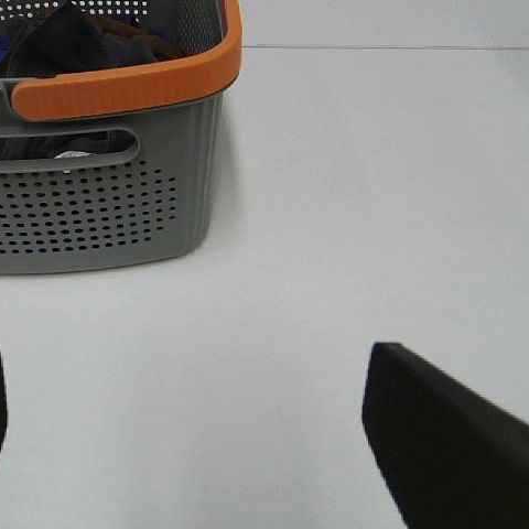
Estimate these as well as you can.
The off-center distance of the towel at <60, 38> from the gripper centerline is 107 mm to the left.
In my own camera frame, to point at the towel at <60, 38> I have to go up.
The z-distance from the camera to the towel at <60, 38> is 499 mm.
